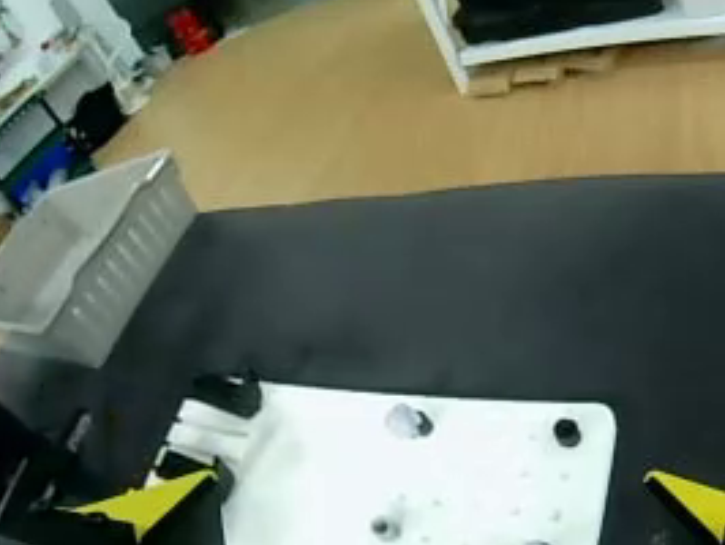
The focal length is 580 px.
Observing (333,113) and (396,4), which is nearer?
(333,113)

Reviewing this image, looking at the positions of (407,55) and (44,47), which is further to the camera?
(44,47)

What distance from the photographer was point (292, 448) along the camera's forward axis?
33.7 centimetres

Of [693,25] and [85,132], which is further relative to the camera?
[85,132]

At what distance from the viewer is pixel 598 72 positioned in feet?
5.83

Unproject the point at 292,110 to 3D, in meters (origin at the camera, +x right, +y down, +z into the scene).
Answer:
(-0.345, -0.770, 2.680)

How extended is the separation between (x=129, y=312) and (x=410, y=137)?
159.6 cm

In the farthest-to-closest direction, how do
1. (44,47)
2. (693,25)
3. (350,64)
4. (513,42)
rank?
(44,47) > (350,64) > (513,42) > (693,25)

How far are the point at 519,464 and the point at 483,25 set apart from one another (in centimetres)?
193.6

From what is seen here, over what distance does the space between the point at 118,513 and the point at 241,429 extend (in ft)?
0.97

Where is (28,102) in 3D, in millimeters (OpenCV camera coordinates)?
(-2614, -1287, 3779)

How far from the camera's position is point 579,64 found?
1.79 m

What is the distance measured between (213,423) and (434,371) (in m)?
0.16

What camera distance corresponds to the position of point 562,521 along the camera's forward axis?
232 millimetres

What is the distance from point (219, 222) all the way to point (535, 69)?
164.3cm

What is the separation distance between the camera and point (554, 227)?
36.4 cm

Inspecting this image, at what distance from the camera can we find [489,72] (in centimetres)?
202.5

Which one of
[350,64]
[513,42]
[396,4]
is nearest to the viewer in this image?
[513,42]

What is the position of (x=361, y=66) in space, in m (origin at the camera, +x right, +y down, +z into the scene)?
(-0.027, -0.993, 2.679)

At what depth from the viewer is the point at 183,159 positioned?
9.721 feet

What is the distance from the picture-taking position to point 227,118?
307.2cm

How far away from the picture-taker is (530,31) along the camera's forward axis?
1846 mm

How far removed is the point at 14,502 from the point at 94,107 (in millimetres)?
4591
